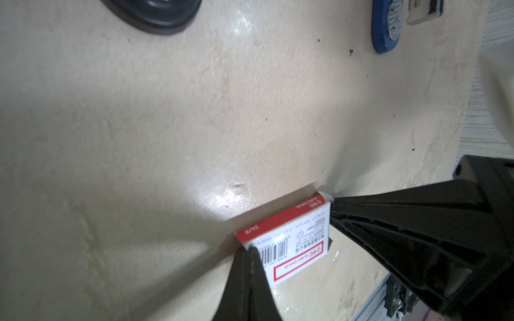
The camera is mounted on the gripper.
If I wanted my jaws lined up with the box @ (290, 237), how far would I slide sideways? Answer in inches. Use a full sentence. With respect to the gripper tips, the lateral displacement of the box @ (290, 237) is 1.1 inches to the right.
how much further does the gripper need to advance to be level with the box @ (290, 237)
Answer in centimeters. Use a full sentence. Counting only the direction the gripper points, the box @ (290, 237) is ahead of the jaw tips by 1.4 centimeters.
